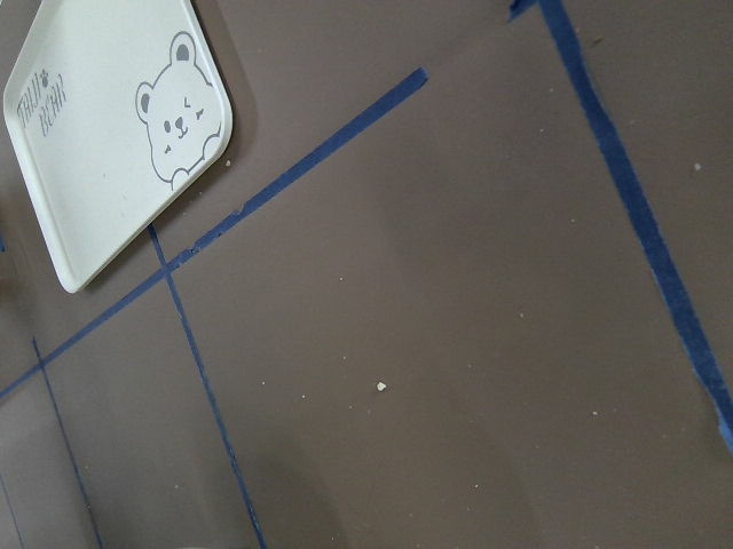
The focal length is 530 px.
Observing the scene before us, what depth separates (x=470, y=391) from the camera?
0.316 meters

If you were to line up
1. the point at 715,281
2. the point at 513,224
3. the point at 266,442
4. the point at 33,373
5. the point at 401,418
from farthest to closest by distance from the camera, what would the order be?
1. the point at 33,373
2. the point at 266,442
3. the point at 401,418
4. the point at 513,224
5. the point at 715,281

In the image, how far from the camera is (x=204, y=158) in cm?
43.0

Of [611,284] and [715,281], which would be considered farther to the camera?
[611,284]

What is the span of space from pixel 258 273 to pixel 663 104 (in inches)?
11.67

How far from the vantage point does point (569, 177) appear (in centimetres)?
25.9

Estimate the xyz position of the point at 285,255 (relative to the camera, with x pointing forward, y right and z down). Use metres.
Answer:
(0.395, -0.061, -0.013)

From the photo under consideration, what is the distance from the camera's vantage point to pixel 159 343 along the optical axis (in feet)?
1.752

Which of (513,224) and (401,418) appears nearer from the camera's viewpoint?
(513,224)

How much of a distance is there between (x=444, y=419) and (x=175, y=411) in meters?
0.323

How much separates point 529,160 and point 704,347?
0.388 feet

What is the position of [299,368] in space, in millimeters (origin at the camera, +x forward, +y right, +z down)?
(408, -52, 75)

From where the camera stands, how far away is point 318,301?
1.254ft

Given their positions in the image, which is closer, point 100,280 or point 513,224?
point 513,224

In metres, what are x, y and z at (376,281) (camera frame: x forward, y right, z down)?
(0.346, 0.006, 0.006)

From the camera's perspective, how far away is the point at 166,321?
51.8cm

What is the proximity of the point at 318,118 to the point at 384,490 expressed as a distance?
262 mm

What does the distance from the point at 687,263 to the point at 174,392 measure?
467 millimetres

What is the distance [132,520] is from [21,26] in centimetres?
60.8

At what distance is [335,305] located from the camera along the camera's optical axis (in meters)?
0.373

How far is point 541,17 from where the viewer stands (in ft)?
0.833

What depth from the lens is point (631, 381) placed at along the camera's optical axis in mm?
257

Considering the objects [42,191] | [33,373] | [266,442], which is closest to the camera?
[266,442]
